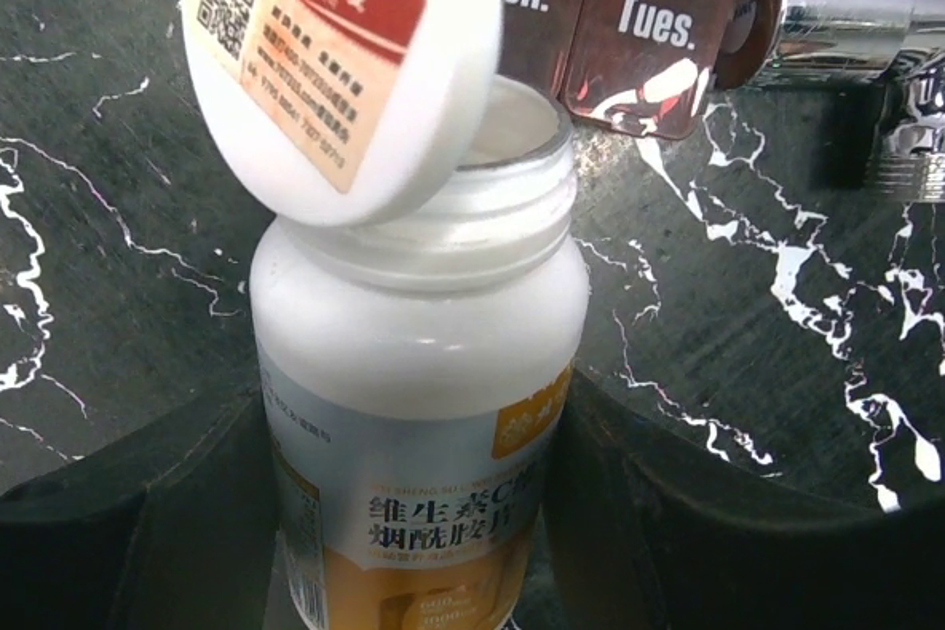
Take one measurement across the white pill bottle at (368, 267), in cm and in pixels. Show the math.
Physical span ~ 4.3 cm
Endpoints: (249, 291), (569, 229)
Span in pixels = sqrt((569 - 249)**2 + (291 - 229)**2) = 326 px
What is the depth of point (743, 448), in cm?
17.8
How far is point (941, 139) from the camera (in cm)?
14.1
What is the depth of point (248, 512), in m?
0.111
